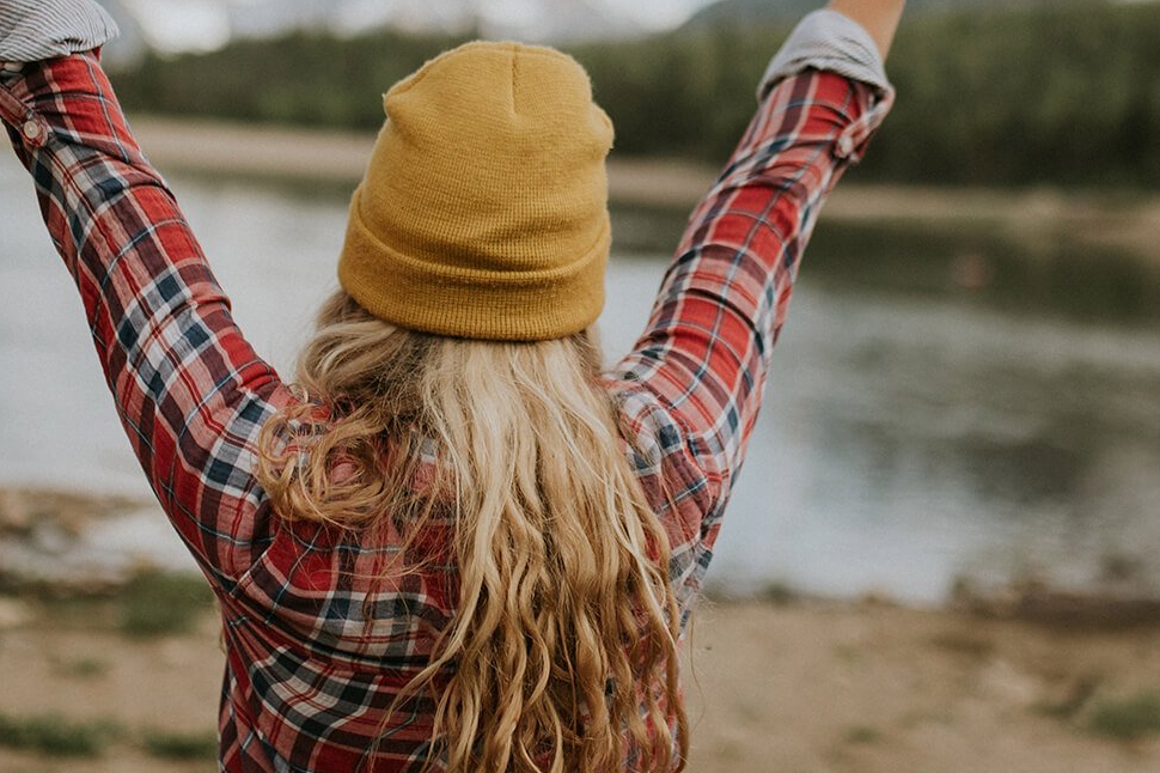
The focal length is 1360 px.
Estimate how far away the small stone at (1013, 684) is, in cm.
667.2
